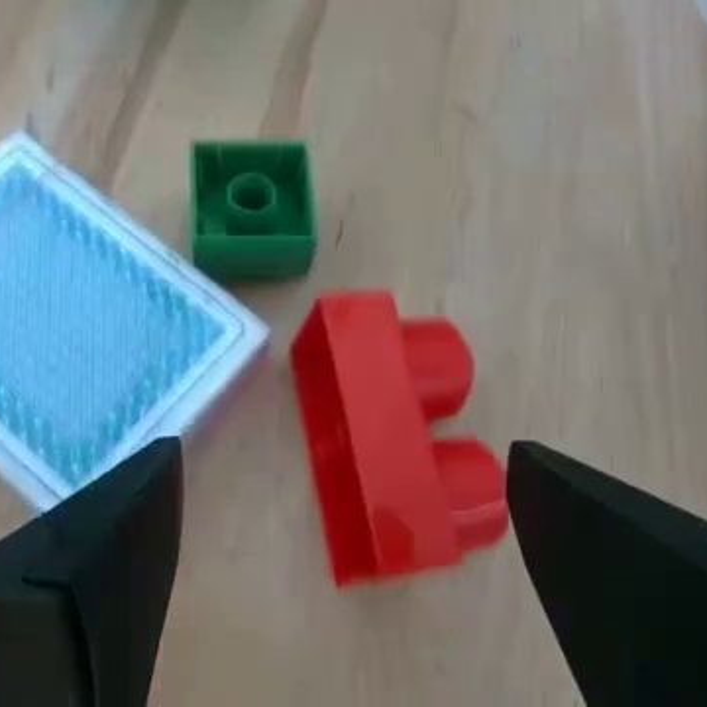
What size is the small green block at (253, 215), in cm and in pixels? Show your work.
Actual span ≈ 3.7 cm
Edge pixels: (252, 141), (255, 278)
Span in pixels = √((255 − 252)² + (278 − 141)²) = 137 px
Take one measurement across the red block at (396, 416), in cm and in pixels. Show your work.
Actual span ≈ 6.3 cm
Edge pixels: (371, 292), (427, 567)
Span in pixels = √((427 − 371)² + (567 − 292)²) = 281 px
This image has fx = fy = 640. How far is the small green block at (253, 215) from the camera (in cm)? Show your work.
Depth = focal length × actual span ÷ span in pixels = 640 × 3.7 ÷ 137 = 17.3 cm
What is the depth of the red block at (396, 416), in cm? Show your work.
Depth = focal length × actual span ÷ span in pixels = 640 × 6.3 ÷ 281 = 14.3 cm
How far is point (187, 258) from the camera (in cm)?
18.1
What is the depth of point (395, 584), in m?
0.156
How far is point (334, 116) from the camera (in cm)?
20.6
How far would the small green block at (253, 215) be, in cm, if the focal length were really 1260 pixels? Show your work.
Depth = focal length × actual span ÷ span in pixels = 1260 × 3.7 ÷ 137 = 34.0 cm
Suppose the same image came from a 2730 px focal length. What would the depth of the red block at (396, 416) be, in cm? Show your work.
Depth = focal length × actual span ÷ span in pixels = 2730 × 6.3 ÷ 281 = 61.2 cm
